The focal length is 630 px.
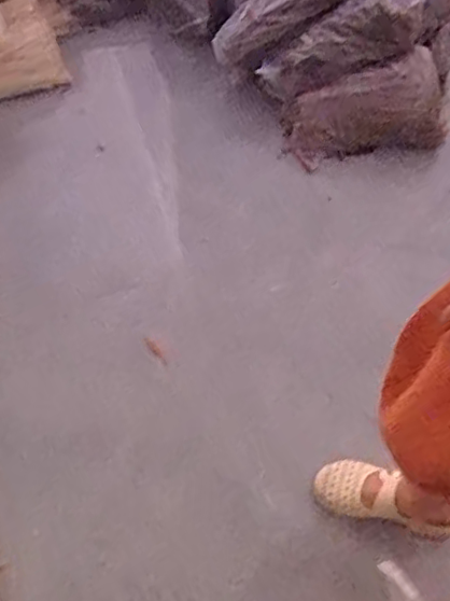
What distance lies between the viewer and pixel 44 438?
1187 mm

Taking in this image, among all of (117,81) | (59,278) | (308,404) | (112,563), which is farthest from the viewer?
(117,81)

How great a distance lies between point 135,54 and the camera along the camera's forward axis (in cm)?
169.9

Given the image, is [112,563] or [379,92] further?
[379,92]

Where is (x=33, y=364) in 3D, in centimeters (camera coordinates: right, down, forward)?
(-37.4, 12.5, 124.6)

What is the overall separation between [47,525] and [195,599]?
0.911 feet

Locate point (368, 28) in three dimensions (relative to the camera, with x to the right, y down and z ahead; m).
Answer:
(0.355, -0.670, 1.535)

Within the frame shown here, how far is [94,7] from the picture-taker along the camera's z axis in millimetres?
1731

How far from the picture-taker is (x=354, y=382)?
126.8 centimetres

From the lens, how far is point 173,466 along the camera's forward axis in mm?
1181

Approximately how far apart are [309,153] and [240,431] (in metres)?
0.714

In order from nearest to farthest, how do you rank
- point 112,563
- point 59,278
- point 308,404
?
1. point 112,563
2. point 308,404
3. point 59,278

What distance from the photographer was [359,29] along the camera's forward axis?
1.539 meters

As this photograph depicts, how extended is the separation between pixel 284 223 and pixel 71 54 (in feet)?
2.530

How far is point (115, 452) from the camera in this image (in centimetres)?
119.1

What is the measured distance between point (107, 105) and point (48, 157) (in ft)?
0.740

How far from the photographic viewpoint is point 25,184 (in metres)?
1.541

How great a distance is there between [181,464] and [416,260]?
679 mm

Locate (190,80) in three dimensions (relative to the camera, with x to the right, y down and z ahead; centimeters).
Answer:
(-9.5, -60.0, 169.8)

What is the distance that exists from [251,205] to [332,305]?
1.057 ft

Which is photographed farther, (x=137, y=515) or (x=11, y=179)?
(x=11, y=179)

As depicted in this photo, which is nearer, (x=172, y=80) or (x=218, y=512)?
(x=218, y=512)

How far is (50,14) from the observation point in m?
1.694
